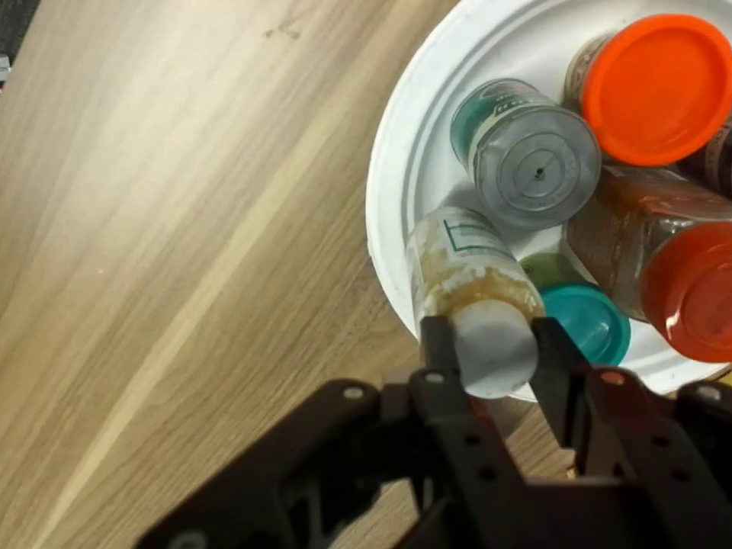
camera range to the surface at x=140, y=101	10 in.
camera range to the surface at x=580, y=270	10 in.
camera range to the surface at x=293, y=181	11 in.
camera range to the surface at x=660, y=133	8 in.
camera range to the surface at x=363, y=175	10 in.
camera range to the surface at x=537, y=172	8 in.
